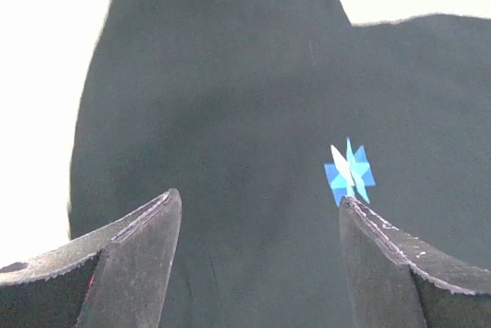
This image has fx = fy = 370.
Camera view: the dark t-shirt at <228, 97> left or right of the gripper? left
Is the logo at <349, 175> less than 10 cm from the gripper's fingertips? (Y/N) N
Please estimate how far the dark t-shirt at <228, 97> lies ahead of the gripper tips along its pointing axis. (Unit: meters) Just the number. 0.151
